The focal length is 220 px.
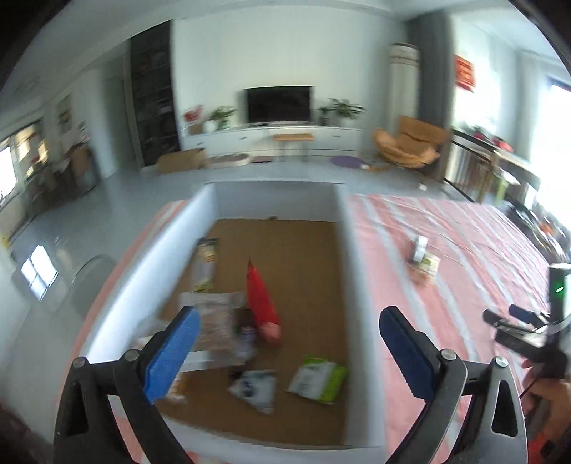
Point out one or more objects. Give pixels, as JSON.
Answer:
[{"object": "white-walled box", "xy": [348, 271]}]

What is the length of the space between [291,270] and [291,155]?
100.85 inches

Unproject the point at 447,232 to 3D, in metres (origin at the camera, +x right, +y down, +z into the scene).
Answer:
(0.399, -0.032, 0.448)

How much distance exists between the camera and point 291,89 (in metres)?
2.232

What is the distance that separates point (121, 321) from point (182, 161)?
271.3cm

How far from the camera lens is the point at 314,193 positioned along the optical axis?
1.487ft

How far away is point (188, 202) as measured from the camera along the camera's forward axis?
1.272ft

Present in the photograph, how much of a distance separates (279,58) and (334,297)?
2927 millimetres

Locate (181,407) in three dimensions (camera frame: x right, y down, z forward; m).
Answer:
(-0.122, 0.185, 0.177)

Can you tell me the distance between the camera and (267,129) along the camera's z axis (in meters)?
2.426

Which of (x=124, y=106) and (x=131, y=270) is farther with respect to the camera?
(x=124, y=106)

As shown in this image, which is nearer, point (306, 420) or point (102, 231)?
point (306, 420)

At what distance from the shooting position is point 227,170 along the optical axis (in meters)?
2.361

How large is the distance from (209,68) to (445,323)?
3.224 meters

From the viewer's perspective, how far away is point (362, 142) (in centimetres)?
258.3

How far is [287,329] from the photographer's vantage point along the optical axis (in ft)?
0.896

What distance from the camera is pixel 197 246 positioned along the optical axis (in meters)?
0.393

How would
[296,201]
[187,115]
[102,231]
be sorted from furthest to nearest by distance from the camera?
[187,115], [102,231], [296,201]
